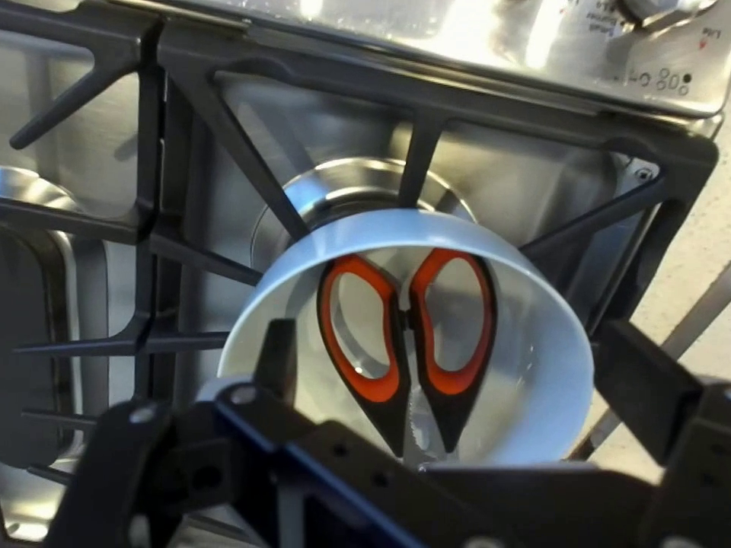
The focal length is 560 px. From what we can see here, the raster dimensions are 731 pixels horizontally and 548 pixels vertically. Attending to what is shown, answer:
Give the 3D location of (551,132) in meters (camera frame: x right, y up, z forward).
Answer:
(0.088, 0.068, 0.271)

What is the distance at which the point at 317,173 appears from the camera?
0.354 meters

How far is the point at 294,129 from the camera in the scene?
1.117 feet

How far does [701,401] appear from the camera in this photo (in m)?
0.117

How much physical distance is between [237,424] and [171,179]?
232mm

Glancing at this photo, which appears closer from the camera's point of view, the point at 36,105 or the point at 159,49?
the point at 159,49

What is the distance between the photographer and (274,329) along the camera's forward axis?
14.5 centimetres

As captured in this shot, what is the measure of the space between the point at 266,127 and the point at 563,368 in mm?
217

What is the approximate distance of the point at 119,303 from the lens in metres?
0.401

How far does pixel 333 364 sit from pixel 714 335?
266 millimetres

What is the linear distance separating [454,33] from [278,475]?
0.743 ft

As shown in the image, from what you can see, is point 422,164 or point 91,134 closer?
point 422,164

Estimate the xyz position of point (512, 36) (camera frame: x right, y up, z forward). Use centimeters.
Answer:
(6.7, 11.0, 26.3)

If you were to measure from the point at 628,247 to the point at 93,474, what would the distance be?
12.36 inches

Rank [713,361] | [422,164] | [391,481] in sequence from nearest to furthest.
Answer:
1. [391,481]
2. [422,164]
3. [713,361]

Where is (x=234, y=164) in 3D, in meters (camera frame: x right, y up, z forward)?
(-0.087, 0.072, 0.364)

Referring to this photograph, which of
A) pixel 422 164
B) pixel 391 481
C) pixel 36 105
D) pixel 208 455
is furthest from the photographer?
pixel 36 105

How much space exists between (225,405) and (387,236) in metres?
0.131

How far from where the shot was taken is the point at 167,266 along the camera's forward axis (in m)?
0.335

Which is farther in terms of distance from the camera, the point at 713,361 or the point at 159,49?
the point at 713,361

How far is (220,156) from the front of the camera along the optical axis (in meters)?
0.362

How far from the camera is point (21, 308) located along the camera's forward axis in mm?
366

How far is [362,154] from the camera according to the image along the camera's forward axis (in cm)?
35.0
